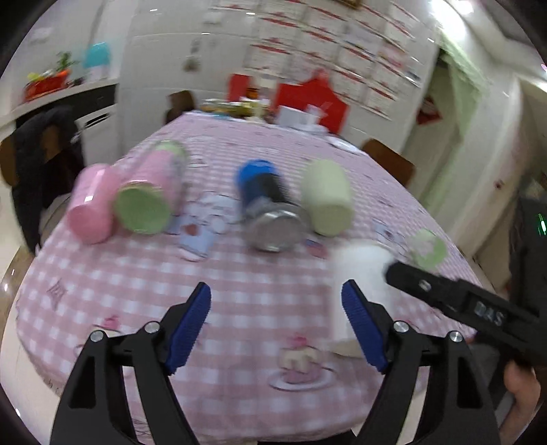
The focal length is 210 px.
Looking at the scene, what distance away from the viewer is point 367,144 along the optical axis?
3.476 ft

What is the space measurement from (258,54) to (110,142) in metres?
1.11

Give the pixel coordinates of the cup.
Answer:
[356,281]

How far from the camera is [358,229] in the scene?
0.33 metres

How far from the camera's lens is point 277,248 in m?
0.22

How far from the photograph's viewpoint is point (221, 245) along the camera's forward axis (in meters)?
0.22

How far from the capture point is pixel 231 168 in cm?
37.5

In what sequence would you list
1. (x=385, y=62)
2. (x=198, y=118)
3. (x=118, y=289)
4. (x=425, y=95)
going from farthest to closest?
1. (x=425, y=95)
2. (x=385, y=62)
3. (x=198, y=118)
4. (x=118, y=289)

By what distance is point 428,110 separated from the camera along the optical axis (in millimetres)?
1579

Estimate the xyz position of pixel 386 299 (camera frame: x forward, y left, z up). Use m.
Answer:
(0.140, -0.085, -0.053)

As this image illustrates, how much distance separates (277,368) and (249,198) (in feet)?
0.53

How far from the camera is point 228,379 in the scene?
0.12 meters

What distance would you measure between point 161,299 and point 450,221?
2445 mm

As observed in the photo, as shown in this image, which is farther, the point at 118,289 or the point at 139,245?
the point at 139,245

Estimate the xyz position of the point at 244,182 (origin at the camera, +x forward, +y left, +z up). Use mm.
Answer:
(239, 35, 53)

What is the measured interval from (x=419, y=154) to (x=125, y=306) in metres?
2.59

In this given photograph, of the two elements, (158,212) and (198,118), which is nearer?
(158,212)

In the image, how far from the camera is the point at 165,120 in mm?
698
